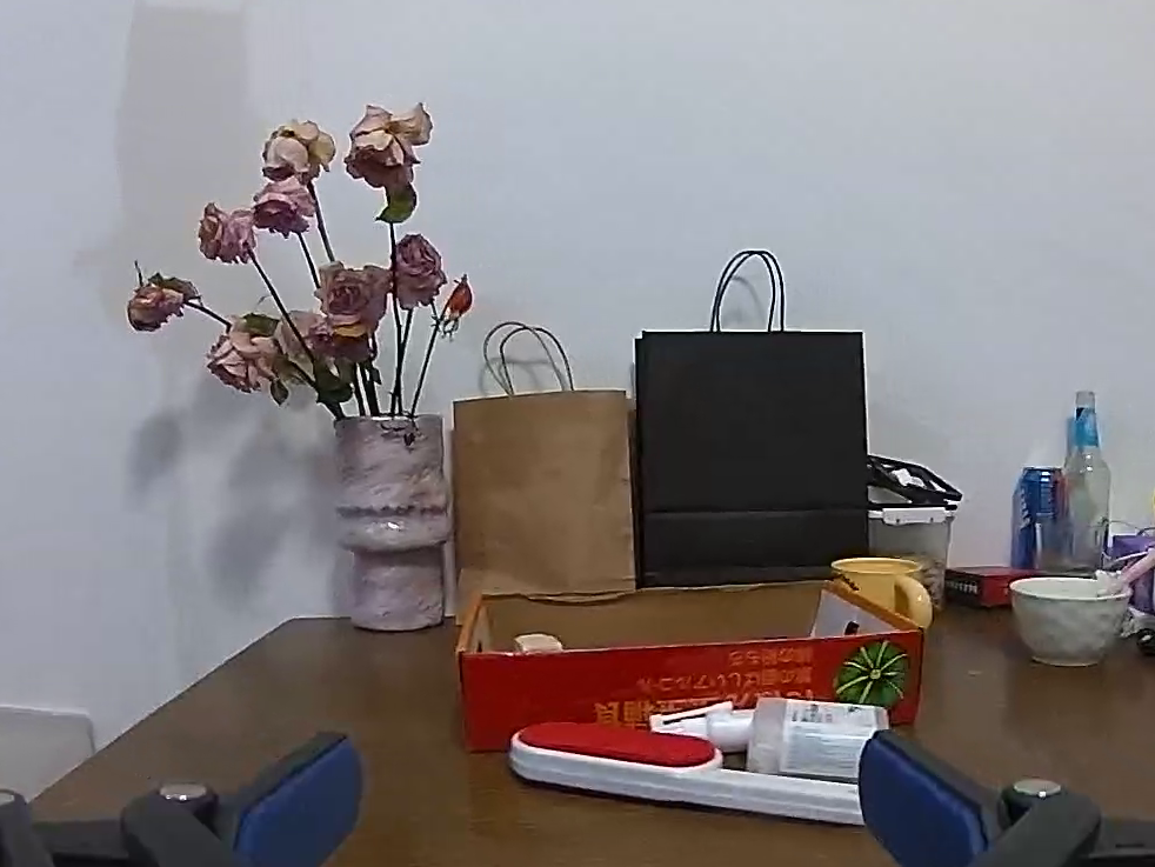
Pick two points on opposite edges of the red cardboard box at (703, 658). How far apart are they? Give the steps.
Real size ≈ 32.7 cm
Edge pixels: (460, 674), (922, 644)
Size in the image = √((922 - 460)² + (674 - 644)²) = 463 px
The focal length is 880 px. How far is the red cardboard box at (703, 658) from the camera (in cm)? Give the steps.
Distance from the camera = focal length · real size / size in the image = 880 · 32.7 / 463 = 62.2 cm
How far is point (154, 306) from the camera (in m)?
0.862
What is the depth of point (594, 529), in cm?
99.6
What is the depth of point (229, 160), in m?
1.015
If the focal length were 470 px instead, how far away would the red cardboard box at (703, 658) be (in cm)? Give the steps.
Distance from the camera = focal length · real size / size in the image = 470 · 32.7 / 463 = 33.2 cm
